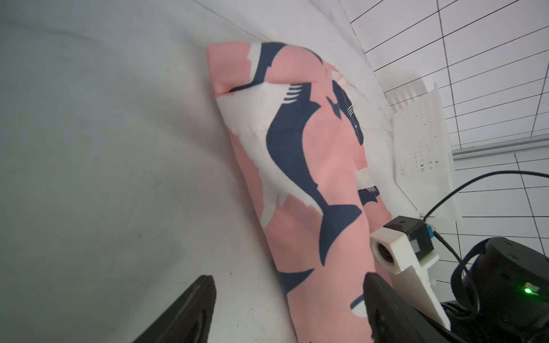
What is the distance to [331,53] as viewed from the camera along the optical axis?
31.0 cm

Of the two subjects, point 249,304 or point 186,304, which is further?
point 249,304

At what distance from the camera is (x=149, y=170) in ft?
0.346

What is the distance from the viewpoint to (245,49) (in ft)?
0.385

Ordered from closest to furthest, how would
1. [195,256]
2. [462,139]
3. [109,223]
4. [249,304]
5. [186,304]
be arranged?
1. [186,304]
2. [109,223]
3. [195,256]
4. [249,304]
5. [462,139]

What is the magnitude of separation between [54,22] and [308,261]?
0.180m

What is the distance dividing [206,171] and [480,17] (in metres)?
0.552

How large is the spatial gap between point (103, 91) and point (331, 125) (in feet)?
0.438

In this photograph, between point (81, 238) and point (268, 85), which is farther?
point (268, 85)

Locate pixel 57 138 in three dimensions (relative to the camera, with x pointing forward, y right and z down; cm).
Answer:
(8.2, -9.5, -1.3)

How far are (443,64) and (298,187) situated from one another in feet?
1.790

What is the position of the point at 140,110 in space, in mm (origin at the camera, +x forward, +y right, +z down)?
(105, -76, -31)

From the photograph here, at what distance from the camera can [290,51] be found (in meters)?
0.125

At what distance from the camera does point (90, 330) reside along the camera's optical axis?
0.083 metres

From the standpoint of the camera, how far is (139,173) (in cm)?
10.2

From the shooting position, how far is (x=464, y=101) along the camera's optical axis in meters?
0.523

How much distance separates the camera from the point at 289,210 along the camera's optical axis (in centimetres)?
13.3

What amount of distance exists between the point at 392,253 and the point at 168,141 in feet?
0.613

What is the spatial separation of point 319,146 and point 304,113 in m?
0.024

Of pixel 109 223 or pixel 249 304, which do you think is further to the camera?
pixel 249 304

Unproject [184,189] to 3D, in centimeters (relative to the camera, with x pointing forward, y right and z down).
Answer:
(11.7, -5.8, 1.1)

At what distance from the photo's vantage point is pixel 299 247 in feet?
0.447

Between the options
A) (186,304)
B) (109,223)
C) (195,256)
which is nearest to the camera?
(186,304)
